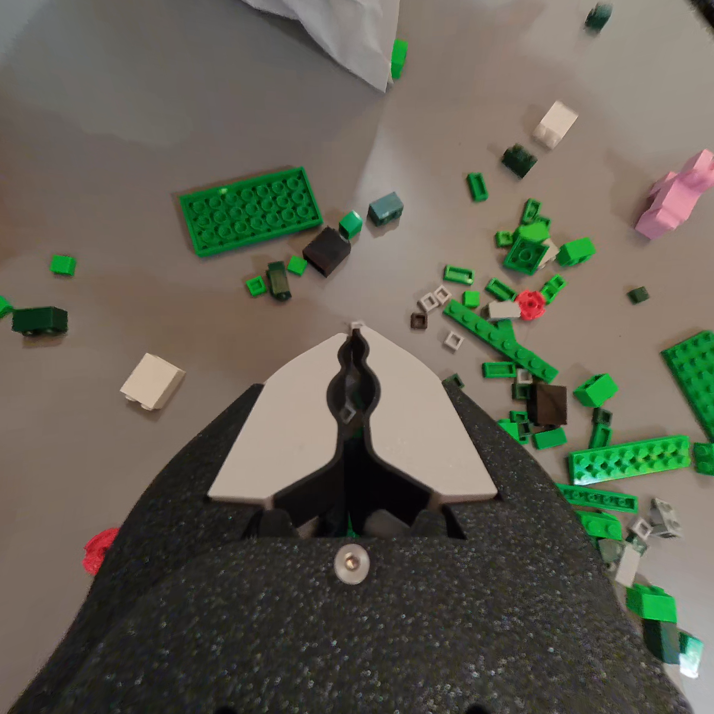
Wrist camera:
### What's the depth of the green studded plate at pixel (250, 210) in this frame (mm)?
around 154 mm

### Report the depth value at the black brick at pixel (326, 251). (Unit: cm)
around 15.0 cm

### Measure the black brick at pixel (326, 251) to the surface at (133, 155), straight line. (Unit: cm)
around 11.4 cm

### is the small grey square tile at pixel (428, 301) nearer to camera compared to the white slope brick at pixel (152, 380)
no

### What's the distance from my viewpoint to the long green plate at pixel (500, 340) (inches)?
around 6.0 in

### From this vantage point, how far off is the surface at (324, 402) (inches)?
around 3.5 in

